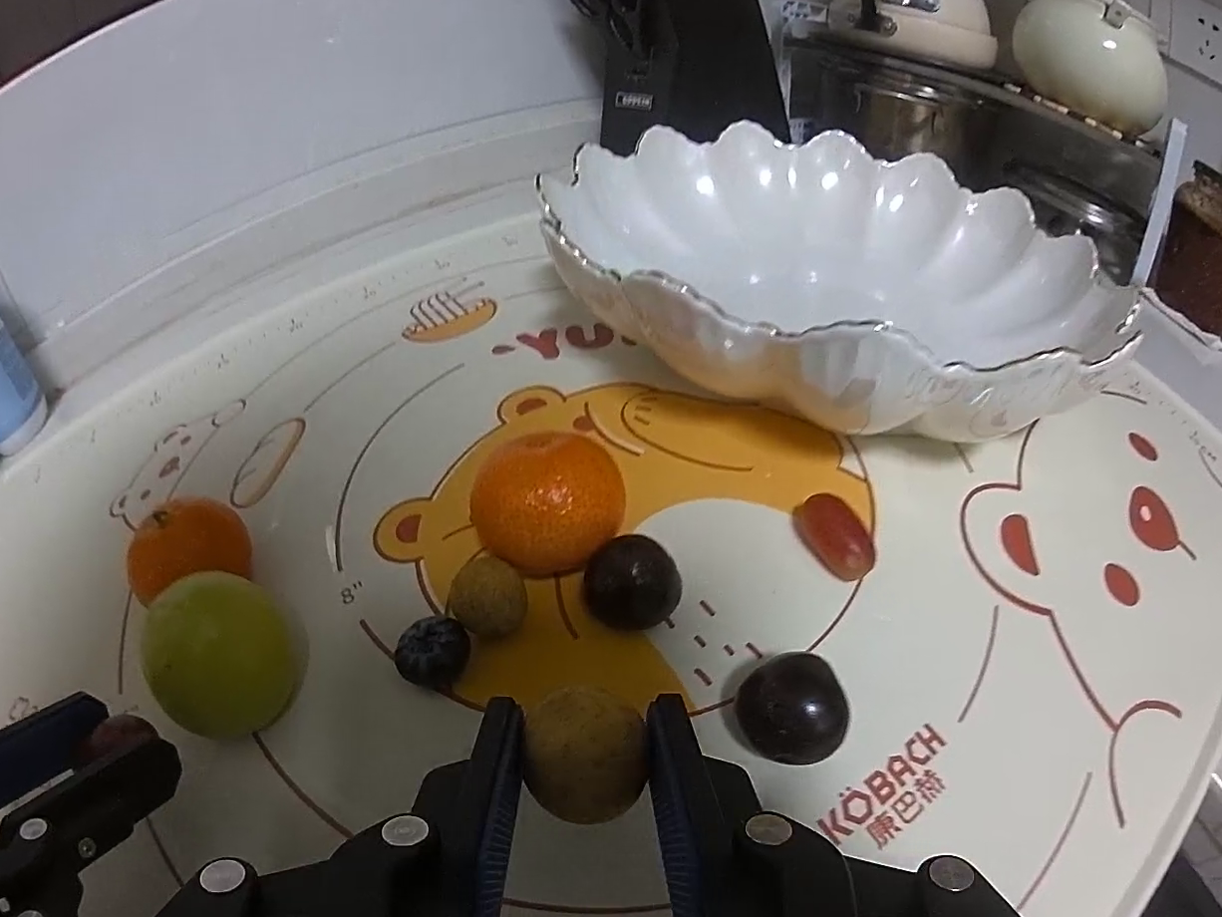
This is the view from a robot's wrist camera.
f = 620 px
Operator: Split the photo with one vertical cut so the knife block at pixel (x=685, y=37) and the blueberry land in different parts: is the knife block at pixel (x=685, y=37) in the right or left part?
Robot: right
Operator: If the blueberry is dragged toward the red grape at pixel (x=834, y=537), which side of the blueberry trails, right or left?
Robot: left
Operator: Seen from the camera, does reaching the knife block at pixel (x=685, y=37) from its left put the hand between the small longan at pixel (x=487, y=597) and the knife block at pixel (x=685, y=37)?
Robot: yes
Operator: If a hook dragged the red grape at pixel (x=834, y=537) horizontally until it lined up with the picture's centre, would it move left or right?
Robot: left
